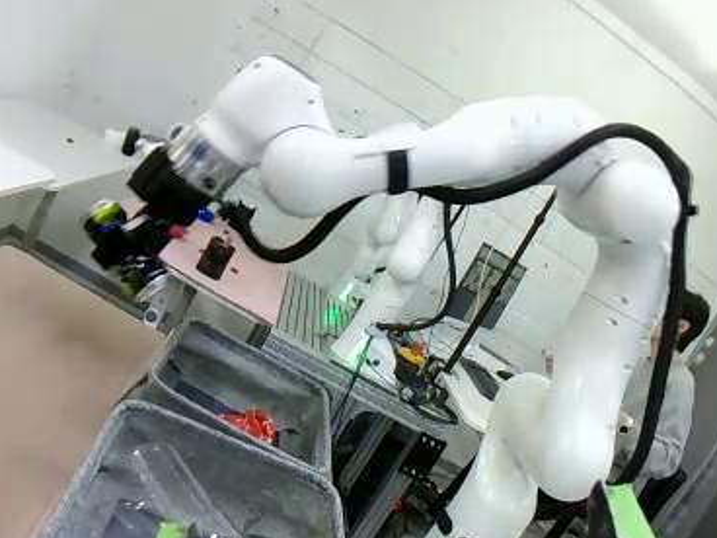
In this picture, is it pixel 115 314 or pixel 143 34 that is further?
pixel 143 34

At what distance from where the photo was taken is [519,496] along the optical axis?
907 mm

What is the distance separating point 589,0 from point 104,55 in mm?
2665

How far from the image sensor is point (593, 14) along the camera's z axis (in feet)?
12.041

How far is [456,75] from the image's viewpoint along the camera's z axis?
12.274 ft

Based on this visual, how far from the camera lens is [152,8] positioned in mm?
3535

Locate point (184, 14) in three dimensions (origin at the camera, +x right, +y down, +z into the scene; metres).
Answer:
(-0.930, -1.376, 3.563)

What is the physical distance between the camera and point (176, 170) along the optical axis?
808 mm

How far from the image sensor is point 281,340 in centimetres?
203.5

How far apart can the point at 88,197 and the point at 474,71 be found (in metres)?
2.174

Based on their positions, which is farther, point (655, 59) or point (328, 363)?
point (655, 59)

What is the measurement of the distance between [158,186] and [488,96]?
10.578 feet

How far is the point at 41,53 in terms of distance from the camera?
2.830m

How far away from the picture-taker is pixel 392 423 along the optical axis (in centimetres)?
250.9

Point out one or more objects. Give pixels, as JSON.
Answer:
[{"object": "red can", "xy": [256, 427]}]

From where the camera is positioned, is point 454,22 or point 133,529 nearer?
point 133,529

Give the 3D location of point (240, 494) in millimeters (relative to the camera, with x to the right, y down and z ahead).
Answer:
(-115, 216, 652)

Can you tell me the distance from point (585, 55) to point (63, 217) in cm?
299.3
